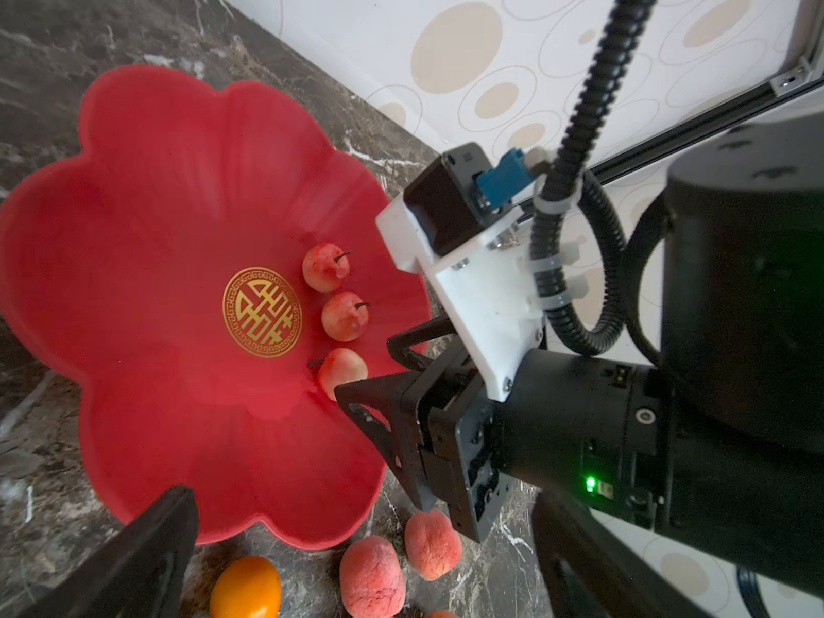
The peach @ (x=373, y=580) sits 0.152 meters from the gripper's fingertips.
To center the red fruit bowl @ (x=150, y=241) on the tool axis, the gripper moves 0.117 meters left and 0.033 meters up.
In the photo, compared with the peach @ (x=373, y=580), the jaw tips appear higher.
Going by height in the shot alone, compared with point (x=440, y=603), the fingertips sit higher.
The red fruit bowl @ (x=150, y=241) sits 0.172 meters from the gripper's fingertips.
